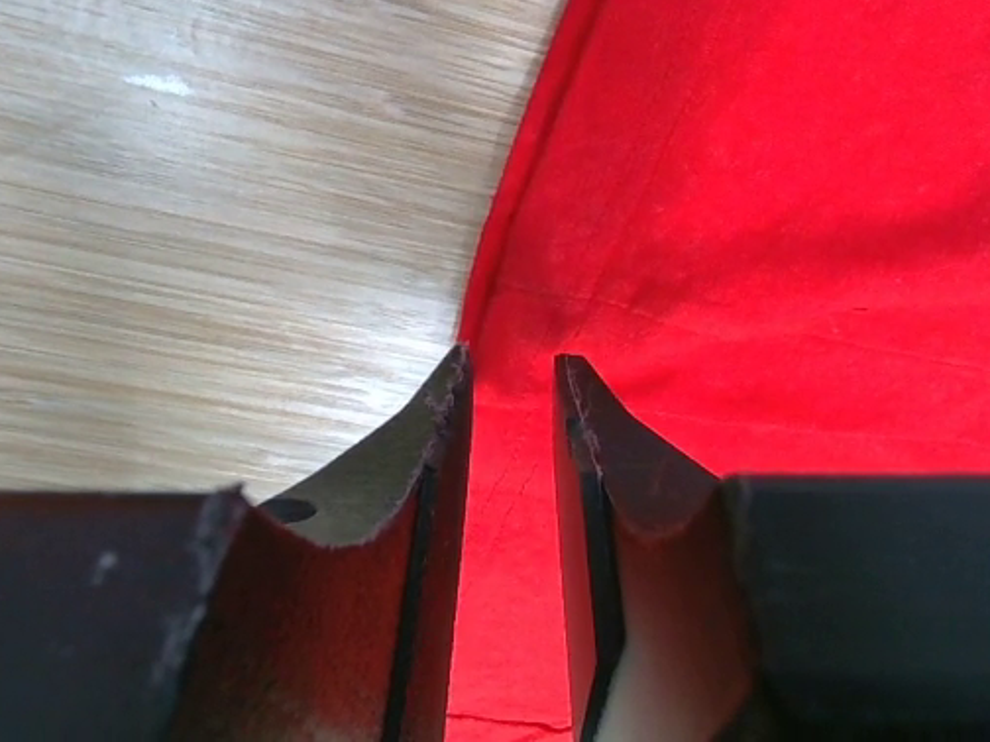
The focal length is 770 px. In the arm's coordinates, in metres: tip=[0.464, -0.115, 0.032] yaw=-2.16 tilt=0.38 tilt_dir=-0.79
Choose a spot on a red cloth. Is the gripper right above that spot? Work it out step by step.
Red cloth: pixel (831, 191)
Going straight down, the gripper lands at: (510, 320)
Gap right in the picture ≈ 0.065 m
Gap up in the picture ≈ 0.028 m
Picture right, in the arm's axes = (cos(yaw), sin(yaw)) = (cos(-2.16), sin(-2.16)) = (-0.556, -0.831)
Picture up, in the arm's axes = (-sin(yaw), cos(yaw)) = (0.831, -0.556)
Move = gap right × picture right + gap up × picture up = 0.065 × (-0.556, -0.831) + 0.028 × (0.831, -0.556) = (-0.013, -0.070) m
New position = tip + move = (0.464, -0.115) + (-0.013, -0.070) = (0.451, -0.185) m
Distance to move = √((-0.013)² + (-0.070)²) = 0.071 m
Lined up (within 0.02 m)? 0.071 ≥ 0.02, so no
